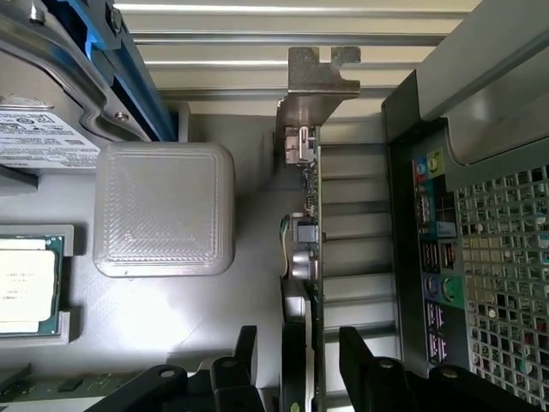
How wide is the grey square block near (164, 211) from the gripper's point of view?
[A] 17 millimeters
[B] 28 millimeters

[B]

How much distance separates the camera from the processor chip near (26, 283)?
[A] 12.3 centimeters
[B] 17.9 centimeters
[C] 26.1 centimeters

[B]

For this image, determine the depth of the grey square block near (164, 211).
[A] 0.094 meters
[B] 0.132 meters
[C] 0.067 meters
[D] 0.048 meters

[C]

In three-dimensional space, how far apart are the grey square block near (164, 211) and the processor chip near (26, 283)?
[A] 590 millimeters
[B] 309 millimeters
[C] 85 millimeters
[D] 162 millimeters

[D]

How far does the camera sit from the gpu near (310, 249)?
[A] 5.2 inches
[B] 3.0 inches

[A]

